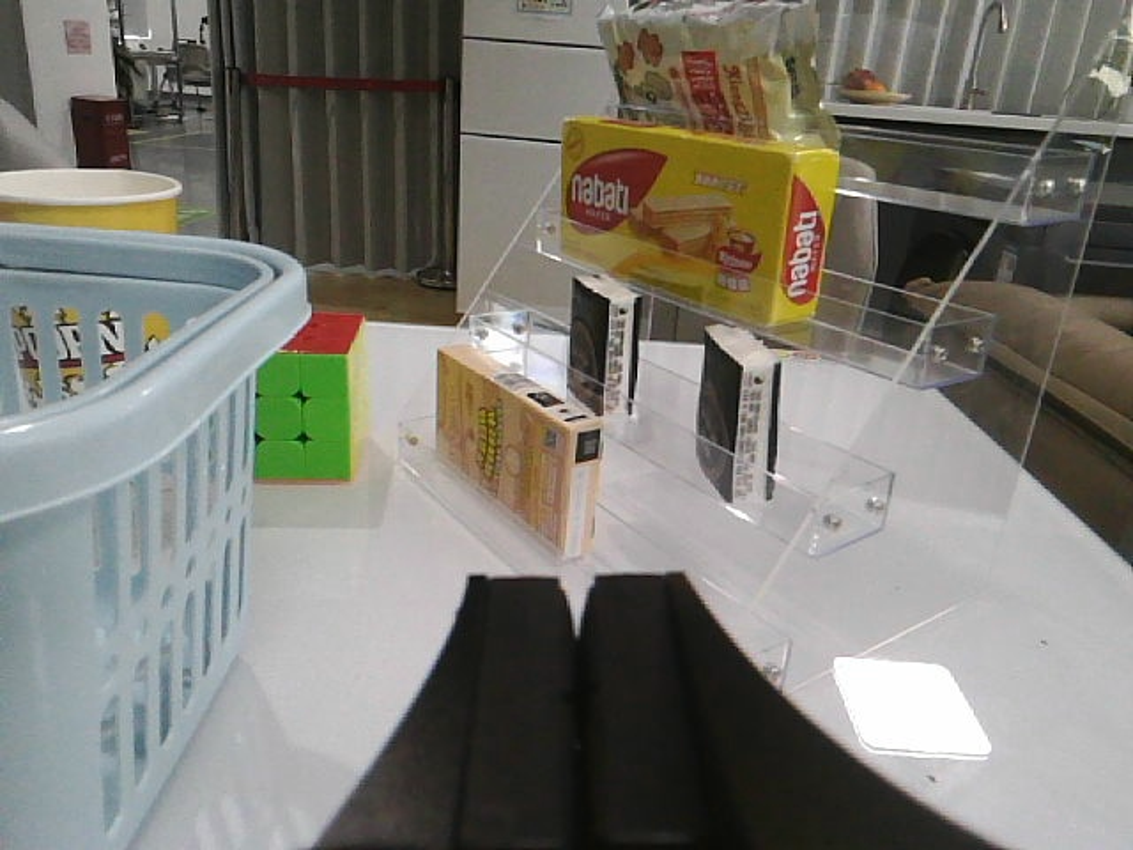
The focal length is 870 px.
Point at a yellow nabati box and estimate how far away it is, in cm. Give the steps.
Location: (700, 195)
Opposite edges: (683, 297), (703, 133)
Size in the image = sqrt((703 - 683)^2 + (297 - 133)^2) = 165 px
Physical size: about 9.1 cm
Depth = focal length * physical size / size in the image = 870 * 9.1 / 165 = 48.0 cm
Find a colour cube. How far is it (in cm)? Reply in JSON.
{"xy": [310, 397], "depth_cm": 55.3}
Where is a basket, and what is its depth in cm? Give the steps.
Location: (142, 282)
Opposite edges: (155, 234), (155, 803)
Size in the image = 803 - 234 = 569 px
Physical size: about 22.7 cm
Depth = focal length * physical size / size in the image = 870 * 22.7 / 569 = 34.7 cm
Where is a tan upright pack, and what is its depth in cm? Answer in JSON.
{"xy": [523, 445], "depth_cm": 51.0}
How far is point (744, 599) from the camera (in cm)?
48.0
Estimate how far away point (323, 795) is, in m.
0.340
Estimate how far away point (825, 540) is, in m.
0.383
